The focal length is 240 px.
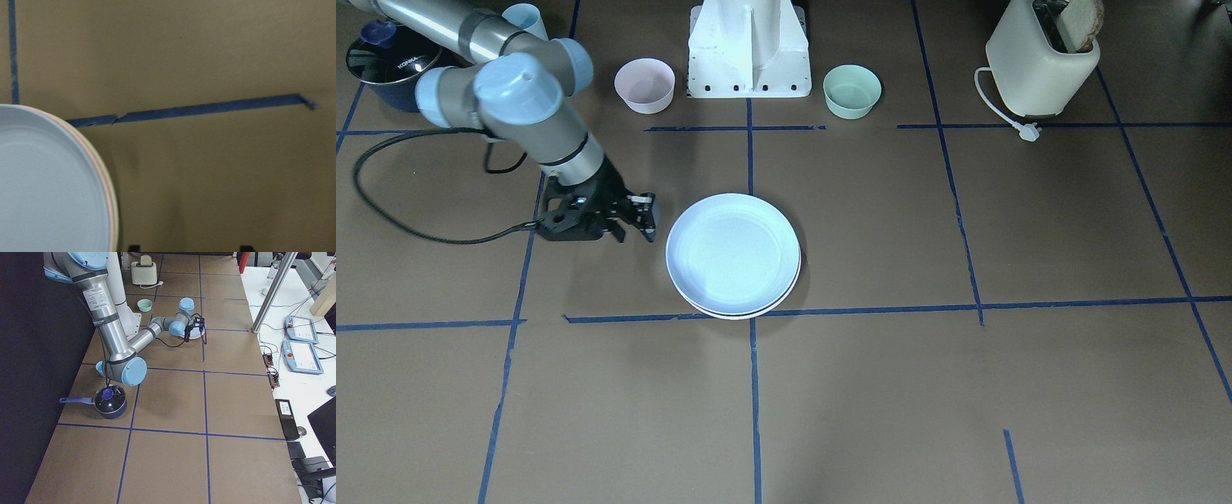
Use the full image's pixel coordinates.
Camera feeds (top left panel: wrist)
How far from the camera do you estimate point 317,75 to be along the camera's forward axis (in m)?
0.22

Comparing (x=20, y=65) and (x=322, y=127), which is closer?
(x=322, y=127)

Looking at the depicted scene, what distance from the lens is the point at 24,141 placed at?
0.27m

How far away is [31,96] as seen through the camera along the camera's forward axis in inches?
11.12

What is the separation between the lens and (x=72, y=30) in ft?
0.91

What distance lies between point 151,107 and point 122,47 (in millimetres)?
74

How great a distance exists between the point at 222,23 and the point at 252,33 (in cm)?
3.1

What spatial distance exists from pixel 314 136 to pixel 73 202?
9.67 inches

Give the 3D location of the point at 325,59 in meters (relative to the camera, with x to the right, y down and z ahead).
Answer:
(0.143, -0.059, 0.220)

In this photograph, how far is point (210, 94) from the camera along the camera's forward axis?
0.786 feet

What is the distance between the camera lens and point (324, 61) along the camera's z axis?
220 millimetres

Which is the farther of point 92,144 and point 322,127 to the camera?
point 92,144

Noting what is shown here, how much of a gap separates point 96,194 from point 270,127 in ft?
0.59

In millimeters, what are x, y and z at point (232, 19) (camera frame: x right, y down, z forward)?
(63, -104, 239)

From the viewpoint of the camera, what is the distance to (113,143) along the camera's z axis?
25.8 centimetres

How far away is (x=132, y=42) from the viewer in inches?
10.24

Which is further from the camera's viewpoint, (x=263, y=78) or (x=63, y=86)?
(x=63, y=86)
